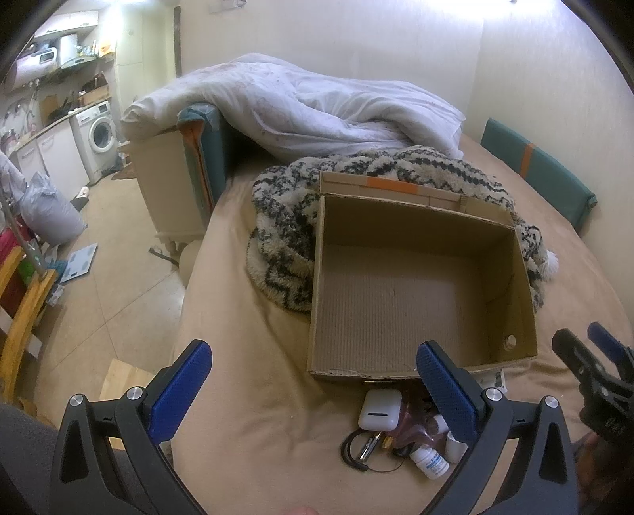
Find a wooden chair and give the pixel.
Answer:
(20, 309)

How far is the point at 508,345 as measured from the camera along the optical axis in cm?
25.1

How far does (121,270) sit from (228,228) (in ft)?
3.072

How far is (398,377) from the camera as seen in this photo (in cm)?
19.0

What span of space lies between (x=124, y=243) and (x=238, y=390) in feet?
4.243

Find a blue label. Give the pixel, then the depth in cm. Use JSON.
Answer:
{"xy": [432, 463], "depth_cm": 17.9}

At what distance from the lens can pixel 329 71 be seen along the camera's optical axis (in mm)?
1202

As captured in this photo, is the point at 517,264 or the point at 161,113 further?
the point at 161,113

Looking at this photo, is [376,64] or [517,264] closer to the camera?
[517,264]

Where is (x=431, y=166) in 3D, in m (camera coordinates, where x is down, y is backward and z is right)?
(-0.227, -0.460, 0.258)

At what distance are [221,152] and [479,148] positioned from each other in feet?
4.795

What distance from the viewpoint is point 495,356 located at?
27.2 cm

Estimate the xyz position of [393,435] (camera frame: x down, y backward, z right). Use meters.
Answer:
(0.180, -0.210, 0.086)

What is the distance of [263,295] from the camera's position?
1.103ft

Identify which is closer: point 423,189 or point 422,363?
point 422,363

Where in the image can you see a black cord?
(356,465)

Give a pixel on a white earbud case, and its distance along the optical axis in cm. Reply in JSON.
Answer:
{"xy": [377, 410], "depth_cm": 22.3}

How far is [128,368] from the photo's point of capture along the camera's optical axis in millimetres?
511

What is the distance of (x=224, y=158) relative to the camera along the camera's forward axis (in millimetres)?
510

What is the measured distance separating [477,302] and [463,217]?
14.8cm

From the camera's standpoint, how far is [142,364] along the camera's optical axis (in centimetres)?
67.3

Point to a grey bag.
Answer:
(48, 214)
